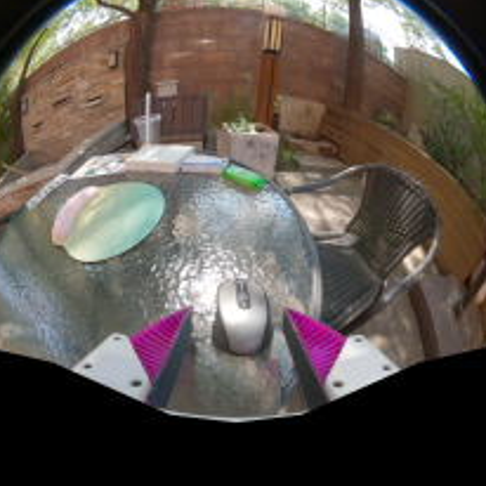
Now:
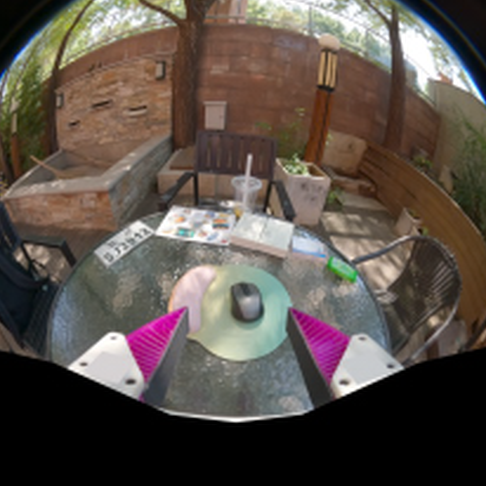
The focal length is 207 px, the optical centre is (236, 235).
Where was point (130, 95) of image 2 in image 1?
[86, 88]
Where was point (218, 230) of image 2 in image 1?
[120, 163]
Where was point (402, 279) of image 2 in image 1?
[360, 216]
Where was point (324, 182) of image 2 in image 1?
[272, 139]
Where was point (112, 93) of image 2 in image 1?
[70, 89]
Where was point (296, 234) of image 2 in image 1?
[195, 154]
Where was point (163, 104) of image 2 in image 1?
[117, 91]
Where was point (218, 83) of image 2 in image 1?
[169, 64]
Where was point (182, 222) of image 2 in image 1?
[93, 166]
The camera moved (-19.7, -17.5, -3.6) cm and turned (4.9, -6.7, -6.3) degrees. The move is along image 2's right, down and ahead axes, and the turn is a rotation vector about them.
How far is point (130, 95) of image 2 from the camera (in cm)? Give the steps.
Same point in image 1: (86, 88)
Lens distortion: too large to triangulate
Estimated depth ≈ 230.2 cm
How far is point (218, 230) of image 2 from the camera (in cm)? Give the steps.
Same point in image 1: (120, 163)
Lens distortion: too large to triangulate
Estimated depth ≈ 58.6 cm
